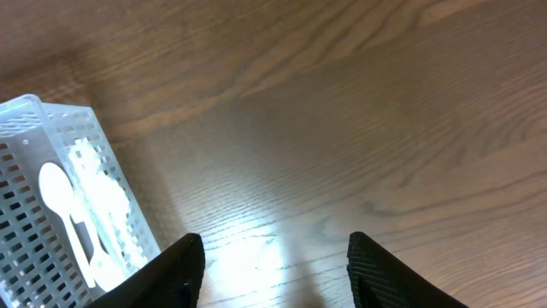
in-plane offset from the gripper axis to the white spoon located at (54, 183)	27 cm to the left, 10 cm down
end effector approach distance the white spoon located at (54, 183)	22 cm
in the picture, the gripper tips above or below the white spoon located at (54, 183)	below
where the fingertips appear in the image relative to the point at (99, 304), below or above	above
